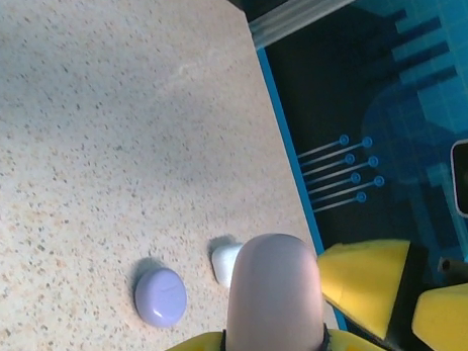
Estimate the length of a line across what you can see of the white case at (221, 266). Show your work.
Physical size ≈ 4.0 cm
Edges: (217, 281), (229, 244)
Size in the image = √((229 − 217)² + (281 − 244)²) = 39 px
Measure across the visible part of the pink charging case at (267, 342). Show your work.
Physical size ≈ 1.9 cm
Edges: (226, 341), (322, 345)
Size in the image = √((322 − 226)² + (345 − 341)²) = 96 px
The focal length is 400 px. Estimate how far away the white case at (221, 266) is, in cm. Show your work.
Distance = focal length × physical size / size in the image = 400 × 4.0 / 39 = 41.0 cm
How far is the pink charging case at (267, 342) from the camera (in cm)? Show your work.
Distance = focal length × physical size / size in the image = 400 × 1.9 / 96 = 7.9 cm
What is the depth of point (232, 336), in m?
0.08
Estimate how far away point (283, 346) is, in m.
0.07
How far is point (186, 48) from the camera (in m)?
0.50
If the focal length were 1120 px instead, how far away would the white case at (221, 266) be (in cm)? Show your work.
Distance = focal length × physical size / size in the image = 1120 × 4.0 / 39 = 114.9 cm
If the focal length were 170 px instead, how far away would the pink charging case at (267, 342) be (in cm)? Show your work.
Distance = focal length × physical size / size in the image = 170 × 1.9 / 96 = 3.4 cm
